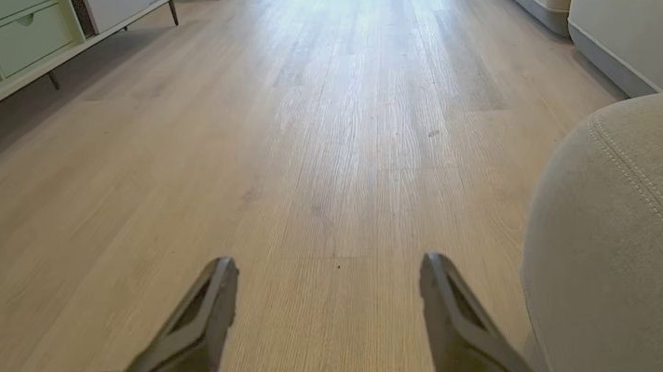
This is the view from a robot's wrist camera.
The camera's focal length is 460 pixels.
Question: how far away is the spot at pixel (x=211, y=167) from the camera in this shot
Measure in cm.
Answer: 116.3cm

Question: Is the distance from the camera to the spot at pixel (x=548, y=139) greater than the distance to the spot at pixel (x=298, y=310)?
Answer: Yep

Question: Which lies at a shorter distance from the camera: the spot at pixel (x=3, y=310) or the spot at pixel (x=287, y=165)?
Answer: The spot at pixel (x=3, y=310)

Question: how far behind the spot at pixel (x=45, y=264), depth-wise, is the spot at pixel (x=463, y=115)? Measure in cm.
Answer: 33.3cm

